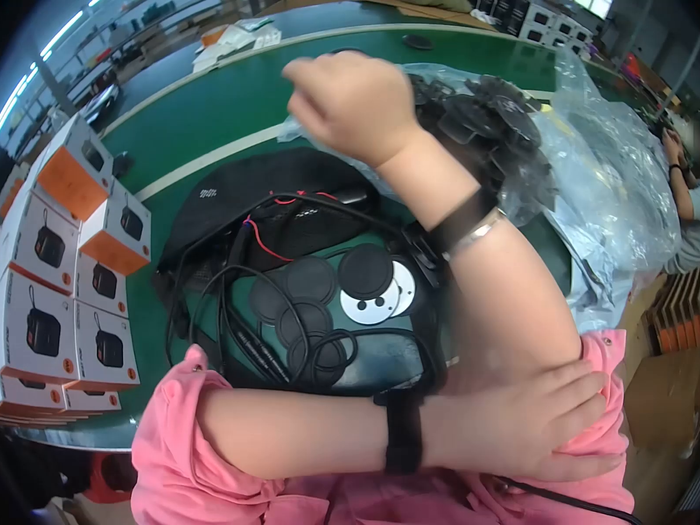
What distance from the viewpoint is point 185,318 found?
28.7cm

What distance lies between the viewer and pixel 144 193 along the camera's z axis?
13.60 inches

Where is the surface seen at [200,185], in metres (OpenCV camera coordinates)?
(-0.196, -0.100, 0.303)

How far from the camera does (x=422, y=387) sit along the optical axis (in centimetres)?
25.2

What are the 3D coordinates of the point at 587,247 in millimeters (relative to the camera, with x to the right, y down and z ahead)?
(340, -24, 275)

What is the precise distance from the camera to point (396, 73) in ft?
0.53

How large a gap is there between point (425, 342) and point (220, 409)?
203mm

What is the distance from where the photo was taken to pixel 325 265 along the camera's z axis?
30.2 centimetres

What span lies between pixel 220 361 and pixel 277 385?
6.6cm

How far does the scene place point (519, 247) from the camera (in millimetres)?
170

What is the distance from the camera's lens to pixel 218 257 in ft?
0.99

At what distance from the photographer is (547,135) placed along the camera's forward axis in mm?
297

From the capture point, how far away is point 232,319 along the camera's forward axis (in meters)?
0.27

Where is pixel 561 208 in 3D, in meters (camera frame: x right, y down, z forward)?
(0.310, -0.082, 0.300)
